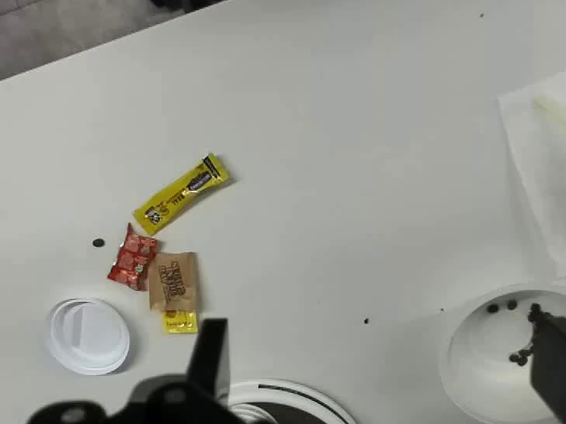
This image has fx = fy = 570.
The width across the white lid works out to 91 millimetres.
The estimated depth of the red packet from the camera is 577 millimetres.
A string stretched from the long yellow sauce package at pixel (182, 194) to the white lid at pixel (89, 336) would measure 199 millimetres.
